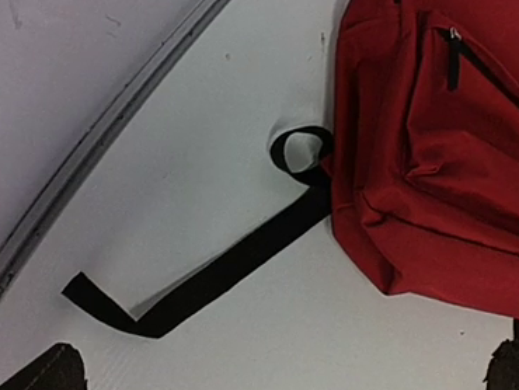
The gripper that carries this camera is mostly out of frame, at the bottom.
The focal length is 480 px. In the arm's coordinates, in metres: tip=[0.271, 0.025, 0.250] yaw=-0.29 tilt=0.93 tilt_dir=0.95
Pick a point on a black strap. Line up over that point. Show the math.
Black strap: at (206, 272)
Spot straight below the gripper: (155, 339)
Gap right in the image ≈ 0.036 m
Gap up in the image ≈ 0.051 m
Image right, in the arm's axes = (cos(yaw), sin(yaw)) = (cos(-0.29), sin(-0.29)) = (0.958, -0.286)
Image up, in the arm's axes = (-sin(yaw), cos(yaw)) = (0.286, 0.958)
Move = gap right × image right + gap up × image up = 0.036 × (0.958, -0.286) + 0.051 × (0.286, 0.958) = (0.049, 0.039) m
Goal = tip + move = (0.271, 0.025) + (0.049, 0.039) = (0.320, 0.064) m
Distance to move = √(0.049² + 0.039²) = 0.063 m
Lined up before the move (within 0.02 m)? 0.063 ≥ 0.02, so no
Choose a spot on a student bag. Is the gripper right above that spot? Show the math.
Student bag: at (473, 112)
Spot straight below the gripper: (155, 339)
Gap right in the image ≈ 0.240 m
Gap up in the image ≈ 0.182 m
Image right, in the arm's axes = (cos(yaw), sin(yaw)) = (cos(-0.29), sin(-0.29)) = (0.958, -0.286)
Image up, in the arm's axes = (-sin(yaw), cos(yaw)) = (0.286, 0.958)
Move = gap right × image right + gap up × image up = 0.240 × (0.958, -0.286) + 0.182 × (0.286, 0.958) = (0.282, 0.106) m
Goal = tip + move = (0.271, 0.025) + (0.282, 0.106) = (0.553, 0.131) m
Distance to move = √(0.282² + 0.106²) = 0.301 m
Lined up (within 0.02 m)? 0.301 ≥ 0.02, so no
